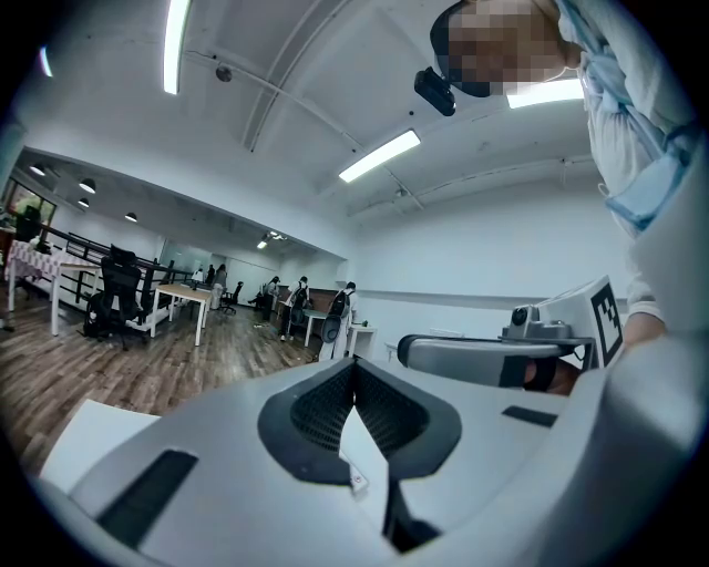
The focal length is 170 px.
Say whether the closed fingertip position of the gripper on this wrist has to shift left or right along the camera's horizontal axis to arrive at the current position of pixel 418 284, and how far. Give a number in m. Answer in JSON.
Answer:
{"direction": "right", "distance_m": 1.011}

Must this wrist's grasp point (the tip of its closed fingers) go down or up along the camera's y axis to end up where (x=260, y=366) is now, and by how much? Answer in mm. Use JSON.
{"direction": "down", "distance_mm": 1137}

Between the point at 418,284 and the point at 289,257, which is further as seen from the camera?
the point at 289,257

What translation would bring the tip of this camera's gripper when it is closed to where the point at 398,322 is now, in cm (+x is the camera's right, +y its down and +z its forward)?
(73.9, 67.6, 256.8)

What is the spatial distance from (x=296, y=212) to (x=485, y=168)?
3.21 meters

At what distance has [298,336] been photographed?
4019mm

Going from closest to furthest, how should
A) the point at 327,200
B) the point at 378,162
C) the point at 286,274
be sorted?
the point at 378,162
the point at 327,200
the point at 286,274

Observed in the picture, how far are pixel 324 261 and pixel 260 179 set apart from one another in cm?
275.6

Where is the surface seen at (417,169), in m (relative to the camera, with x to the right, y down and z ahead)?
(0.996, -1.706, 2.253)

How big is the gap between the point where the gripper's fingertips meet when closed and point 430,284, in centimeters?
254.1

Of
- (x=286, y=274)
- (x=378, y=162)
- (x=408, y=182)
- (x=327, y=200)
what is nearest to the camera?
(x=378, y=162)

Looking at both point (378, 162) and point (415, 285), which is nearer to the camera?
point (378, 162)

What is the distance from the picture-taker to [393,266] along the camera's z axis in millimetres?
2940

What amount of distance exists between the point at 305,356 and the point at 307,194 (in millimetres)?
3123

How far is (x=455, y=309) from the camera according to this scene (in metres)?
2.07

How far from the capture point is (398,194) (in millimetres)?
2308

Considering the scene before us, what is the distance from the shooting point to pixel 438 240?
2.43m

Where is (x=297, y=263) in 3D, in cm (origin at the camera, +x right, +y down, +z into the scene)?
(-188.8, -54.3, 549.3)

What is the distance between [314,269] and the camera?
201.80 inches

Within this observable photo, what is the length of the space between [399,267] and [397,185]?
1478 mm

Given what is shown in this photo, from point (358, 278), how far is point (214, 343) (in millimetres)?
2918

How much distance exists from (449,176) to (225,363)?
411.2 cm

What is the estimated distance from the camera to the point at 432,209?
2.60 m

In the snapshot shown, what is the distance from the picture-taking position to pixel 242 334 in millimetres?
3001

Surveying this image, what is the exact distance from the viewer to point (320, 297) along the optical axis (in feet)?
14.50

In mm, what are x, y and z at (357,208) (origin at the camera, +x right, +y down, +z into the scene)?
(88, -1548, 3518)

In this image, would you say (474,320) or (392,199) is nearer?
(474,320)
